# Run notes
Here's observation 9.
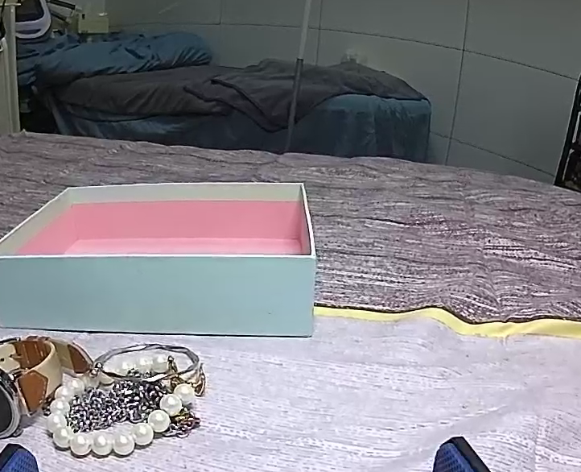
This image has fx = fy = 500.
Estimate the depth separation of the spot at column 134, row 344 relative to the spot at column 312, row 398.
39 mm

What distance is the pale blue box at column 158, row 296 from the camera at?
261 mm

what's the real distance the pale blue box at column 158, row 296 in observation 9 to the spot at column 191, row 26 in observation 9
2313 mm

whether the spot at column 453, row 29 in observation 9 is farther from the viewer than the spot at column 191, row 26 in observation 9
no

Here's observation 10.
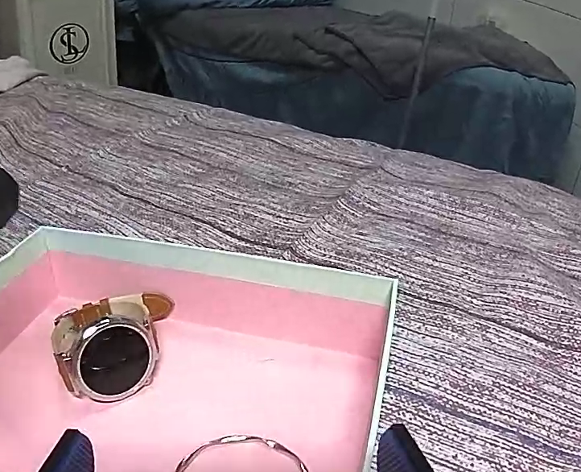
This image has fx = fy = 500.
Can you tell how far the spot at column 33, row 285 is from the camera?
249 mm

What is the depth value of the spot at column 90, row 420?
196 mm

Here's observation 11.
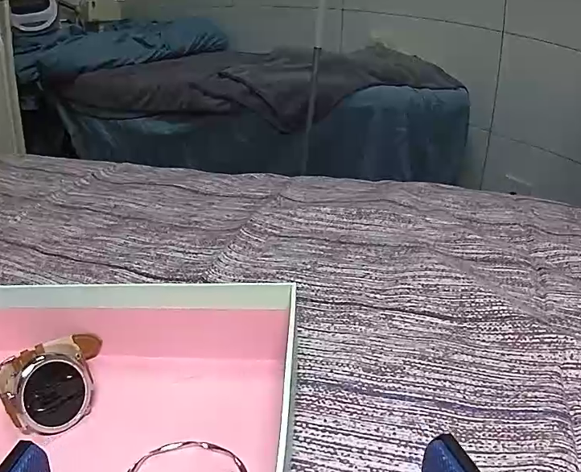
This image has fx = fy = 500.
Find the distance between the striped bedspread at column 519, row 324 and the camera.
278 mm

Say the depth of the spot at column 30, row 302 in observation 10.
247 mm

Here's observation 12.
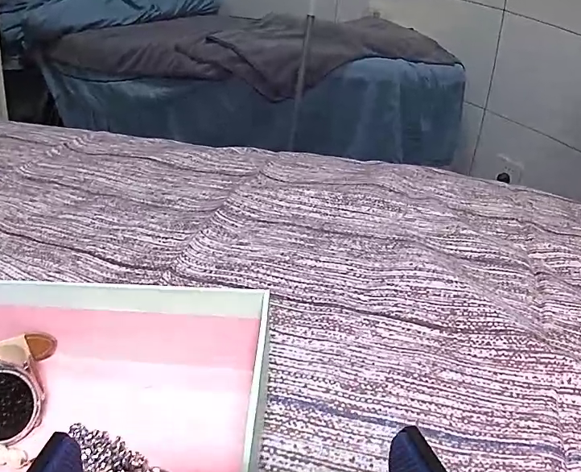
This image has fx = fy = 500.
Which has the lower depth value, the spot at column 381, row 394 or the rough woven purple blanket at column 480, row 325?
the spot at column 381, row 394

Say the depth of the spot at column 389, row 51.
982 mm

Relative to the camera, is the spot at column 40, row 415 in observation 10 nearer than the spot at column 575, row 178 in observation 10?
yes

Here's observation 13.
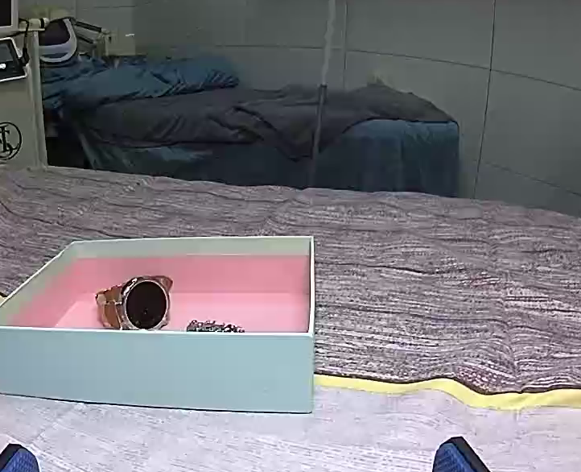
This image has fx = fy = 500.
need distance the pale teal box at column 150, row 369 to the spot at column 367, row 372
127 mm

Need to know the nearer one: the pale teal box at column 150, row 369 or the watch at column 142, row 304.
the pale teal box

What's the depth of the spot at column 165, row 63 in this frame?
2086 mm

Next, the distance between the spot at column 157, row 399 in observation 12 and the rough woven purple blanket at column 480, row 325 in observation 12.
179 mm

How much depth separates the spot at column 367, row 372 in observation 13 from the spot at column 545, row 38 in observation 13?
943 mm

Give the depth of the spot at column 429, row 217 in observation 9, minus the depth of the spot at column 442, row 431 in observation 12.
237 mm

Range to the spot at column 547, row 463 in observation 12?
179 mm

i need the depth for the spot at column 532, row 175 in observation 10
1021 mm

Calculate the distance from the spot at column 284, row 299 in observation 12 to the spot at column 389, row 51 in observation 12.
843 mm

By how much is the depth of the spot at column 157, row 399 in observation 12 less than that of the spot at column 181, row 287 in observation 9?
42 mm

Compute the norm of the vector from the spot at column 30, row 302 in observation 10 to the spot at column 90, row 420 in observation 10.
89 mm

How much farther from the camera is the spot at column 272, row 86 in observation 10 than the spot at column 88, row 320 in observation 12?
919 mm

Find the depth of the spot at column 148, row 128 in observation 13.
1488 mm

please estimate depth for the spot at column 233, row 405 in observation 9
215 mm

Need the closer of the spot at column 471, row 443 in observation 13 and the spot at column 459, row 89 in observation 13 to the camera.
the spot at column 471, row 443 in observation 13

